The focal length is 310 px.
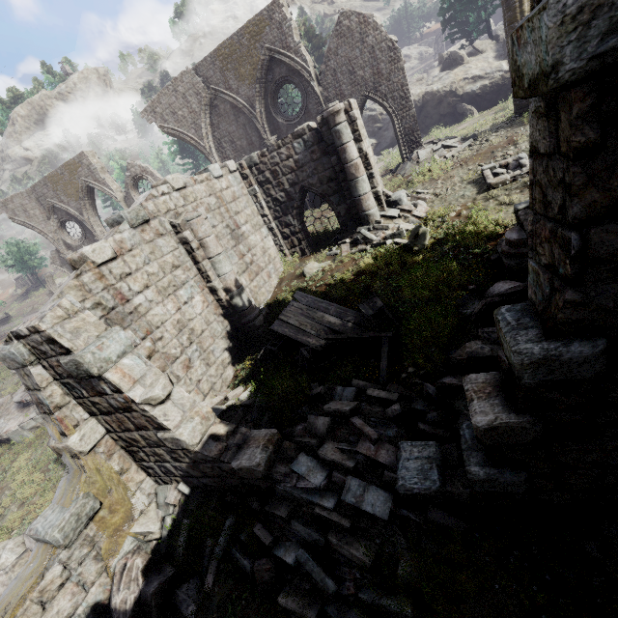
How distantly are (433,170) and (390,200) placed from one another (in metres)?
3.66

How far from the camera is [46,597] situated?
5.00 m

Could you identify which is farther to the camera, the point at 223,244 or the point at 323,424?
the point at 223,244

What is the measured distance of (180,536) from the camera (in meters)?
6.04

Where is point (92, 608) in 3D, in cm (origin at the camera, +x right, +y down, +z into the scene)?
(-378, 523, 539)

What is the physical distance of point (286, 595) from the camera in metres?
4.65

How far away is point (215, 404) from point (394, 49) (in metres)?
17.0

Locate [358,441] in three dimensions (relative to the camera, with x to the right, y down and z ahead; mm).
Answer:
(891, 2380, 5539)

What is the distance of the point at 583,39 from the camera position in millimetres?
1672

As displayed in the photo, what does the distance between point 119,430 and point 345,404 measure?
4476mm

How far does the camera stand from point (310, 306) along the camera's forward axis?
9.13 meters

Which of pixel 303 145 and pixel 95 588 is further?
pixel 303 145

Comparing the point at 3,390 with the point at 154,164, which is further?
the point at 154,164

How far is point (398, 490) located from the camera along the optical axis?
4559mm

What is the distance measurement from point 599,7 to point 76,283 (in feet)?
26.0

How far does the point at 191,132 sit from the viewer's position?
1927cm

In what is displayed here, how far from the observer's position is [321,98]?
16250mm

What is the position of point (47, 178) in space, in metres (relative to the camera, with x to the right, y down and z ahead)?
(-18.98, -9.51, 22.45)

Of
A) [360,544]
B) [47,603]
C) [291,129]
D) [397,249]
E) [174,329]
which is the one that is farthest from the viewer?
[291,129]

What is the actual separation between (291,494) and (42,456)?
1176 cm

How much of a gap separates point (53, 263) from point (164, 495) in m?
27.5

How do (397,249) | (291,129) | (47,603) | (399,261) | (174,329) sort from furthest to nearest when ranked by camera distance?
(291,129)
(397,249)
(399,261)
(174,329)
(47,603)

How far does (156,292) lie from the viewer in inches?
315
